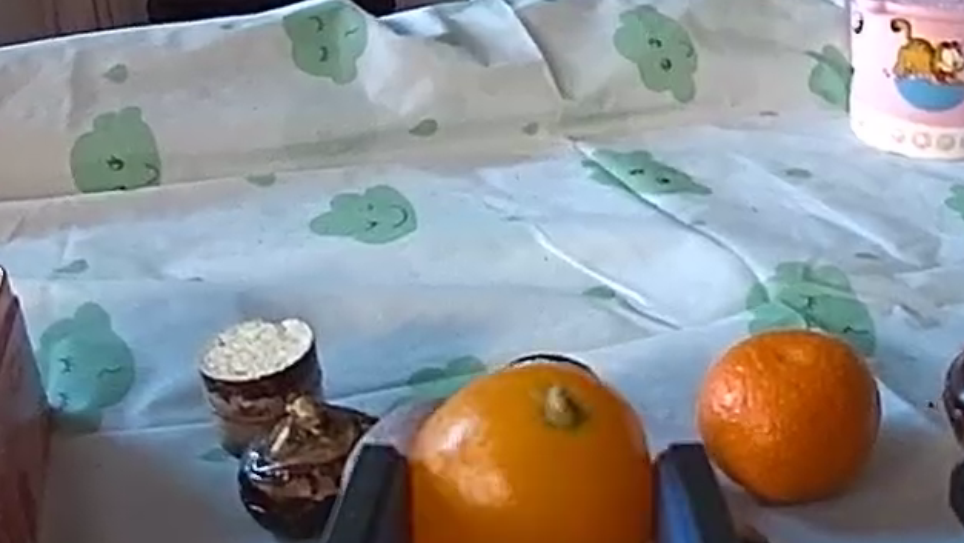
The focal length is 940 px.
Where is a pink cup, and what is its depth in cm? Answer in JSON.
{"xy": [937, 39], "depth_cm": 42.5}
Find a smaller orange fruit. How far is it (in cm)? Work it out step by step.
Location: (791, 400)
Endpoints: (788, 331), (788, 502)
Span in pixels = 502 - 331 = 171 px
Physical span: about 4.2 cm
Depth = focal length * physical span / span in pixels = 940 * 4.2 / 171 = 23.1 cm
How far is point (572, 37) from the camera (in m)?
0.49
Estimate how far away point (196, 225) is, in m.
0.38
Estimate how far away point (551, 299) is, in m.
0.32
